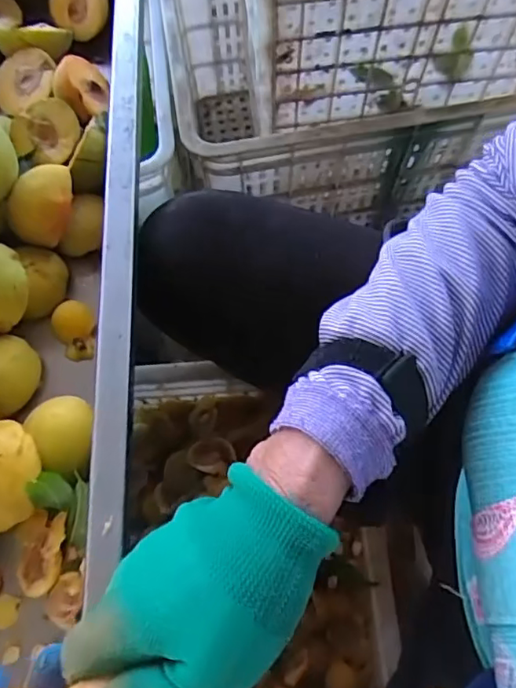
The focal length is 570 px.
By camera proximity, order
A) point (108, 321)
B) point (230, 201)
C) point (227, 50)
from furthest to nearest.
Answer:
point (227, 50)
point (230, 201)
point (108, 321)

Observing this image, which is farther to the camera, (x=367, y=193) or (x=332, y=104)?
(x=367, y=193)

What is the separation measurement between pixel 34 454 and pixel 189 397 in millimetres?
223

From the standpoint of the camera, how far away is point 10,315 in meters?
0.376

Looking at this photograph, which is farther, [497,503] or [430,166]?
[430,166]

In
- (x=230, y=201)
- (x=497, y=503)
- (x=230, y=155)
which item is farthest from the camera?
(x=230, y=155)

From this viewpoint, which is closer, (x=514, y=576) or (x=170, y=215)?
(x=514, y=576)

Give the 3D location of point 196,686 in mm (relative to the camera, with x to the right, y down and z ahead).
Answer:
(-23, 125, 215)

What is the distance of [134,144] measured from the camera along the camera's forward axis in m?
0.399

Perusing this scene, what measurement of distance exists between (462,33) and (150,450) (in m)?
0.512

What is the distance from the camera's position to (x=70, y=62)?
420 millimetres

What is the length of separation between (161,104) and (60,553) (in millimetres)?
477

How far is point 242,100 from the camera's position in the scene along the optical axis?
2.885ft

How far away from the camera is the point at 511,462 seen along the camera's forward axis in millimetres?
250

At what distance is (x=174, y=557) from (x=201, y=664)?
0.127 feet

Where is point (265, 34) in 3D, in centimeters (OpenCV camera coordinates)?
(0.7, -29.5, 52.2)

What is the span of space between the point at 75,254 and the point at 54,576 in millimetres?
221

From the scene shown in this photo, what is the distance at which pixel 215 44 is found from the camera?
31.28 inches

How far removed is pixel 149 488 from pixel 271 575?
13.16 inches

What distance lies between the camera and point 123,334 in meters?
0.355

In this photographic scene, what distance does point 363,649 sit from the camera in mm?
482

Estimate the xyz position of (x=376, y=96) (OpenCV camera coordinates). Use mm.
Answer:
(132, -276, 621)

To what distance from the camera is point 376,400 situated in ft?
0.816
